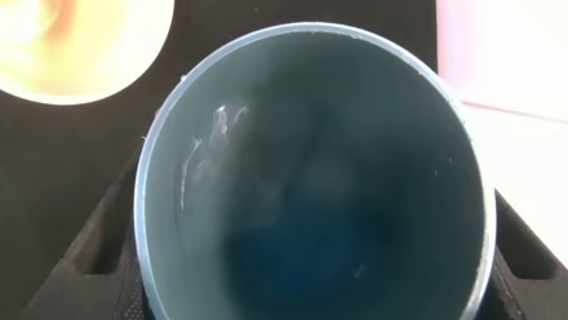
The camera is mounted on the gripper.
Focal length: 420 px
Estimate depth: the teal cup at (316, 207). In cm, please. No need to be exact. -> approximately 13 cm
What's the as-the-crow-flies distance from the cream cup at (38, 5) to the teal cup at (316, 207)? In cm, please. No need to be exact. -> approximately 19 cm
Depth estimate for the cream cup at (38, 5), please. In cm, please. No need to be exact. -> approximately 22 cm
What's the depth to the point at (478, 105)? In cm, please. No need to be exact. -> approximately 50 cm
What's the depth to the point at (456, 250)? In cm, please. No need to be exact. -> approximately 9 cm
depth check: the point at (567, 100) vs the point at (287, 123), which is farther -> the point at (567, 100)
